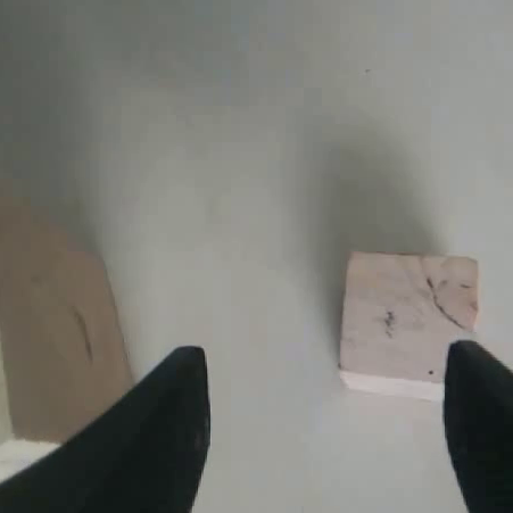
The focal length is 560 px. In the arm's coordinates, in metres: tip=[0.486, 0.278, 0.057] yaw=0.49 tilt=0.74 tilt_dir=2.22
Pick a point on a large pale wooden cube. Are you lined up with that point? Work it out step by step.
Large pale wooden cube: pixel (411, 305)
Spot straight below the gripper: (353, 412)
Error right in the picture: about 0.020 m
Error up in the picture: about 0.030 m
Picture right, in the arm's axes = (cos(yaw), sin(yaw)) = (cos(0.49), sin(0.49)) = (0.882, 0.471)
Picture up, in the arm's axes = (-sin(yaw), cos(yaw)) = (-0.471, 0.882)
Move = error right * picture right + error up * picture up = 0.020 * (0.882, 0.471) + 0.030 * (-0.471, 0.882) = (0.004, 0.036) m
Target = tip + move = (0.486, 0.278) + (0.004, 0.036) = (0.490, 0.314) m
Distance to move = sqrt(0.004^2 + 0.036^2) = 0.036 m
Lined up (within 0.02 m)? 0.036 >= 0.02, so no
